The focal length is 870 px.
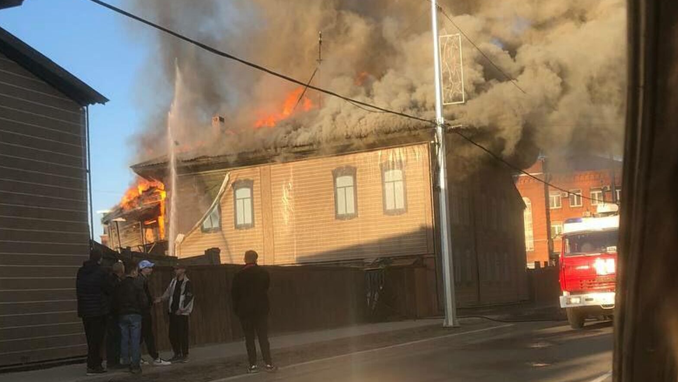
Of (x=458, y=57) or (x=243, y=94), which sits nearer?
(x=458, y=57)

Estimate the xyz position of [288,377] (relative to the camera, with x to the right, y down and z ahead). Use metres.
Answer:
(-0.73, 2.69, 12.60)

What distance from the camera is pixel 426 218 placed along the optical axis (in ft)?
100

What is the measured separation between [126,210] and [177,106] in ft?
17.4

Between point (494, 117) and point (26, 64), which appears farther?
point (494, 117)

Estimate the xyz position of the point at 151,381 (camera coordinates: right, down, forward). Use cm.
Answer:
(-254, 258, 1174)

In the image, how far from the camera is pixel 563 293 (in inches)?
794

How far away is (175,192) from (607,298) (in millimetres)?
21571

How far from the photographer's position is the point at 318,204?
3279cm

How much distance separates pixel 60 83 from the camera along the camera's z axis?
15.4 metres

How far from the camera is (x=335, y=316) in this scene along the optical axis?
24229 mm

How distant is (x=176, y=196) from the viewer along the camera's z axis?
36.0 m

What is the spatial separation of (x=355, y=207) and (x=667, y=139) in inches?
1212

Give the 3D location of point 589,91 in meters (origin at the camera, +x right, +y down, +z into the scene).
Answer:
(8.91, -3.54, 31.29)

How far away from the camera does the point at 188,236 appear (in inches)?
1390

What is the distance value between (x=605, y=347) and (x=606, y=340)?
1.42 meters

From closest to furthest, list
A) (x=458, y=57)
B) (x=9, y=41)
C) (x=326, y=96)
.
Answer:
(x=9, y=41) < (x=458, y=57) < (x=326, y=96)

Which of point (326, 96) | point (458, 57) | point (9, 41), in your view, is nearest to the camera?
point (9, 41)

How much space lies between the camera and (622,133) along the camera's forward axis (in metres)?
1.39

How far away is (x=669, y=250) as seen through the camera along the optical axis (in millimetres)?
1477

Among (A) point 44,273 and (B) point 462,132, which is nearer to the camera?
(A) point 44,273

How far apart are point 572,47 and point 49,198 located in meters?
22.2

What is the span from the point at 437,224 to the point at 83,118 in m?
16.7
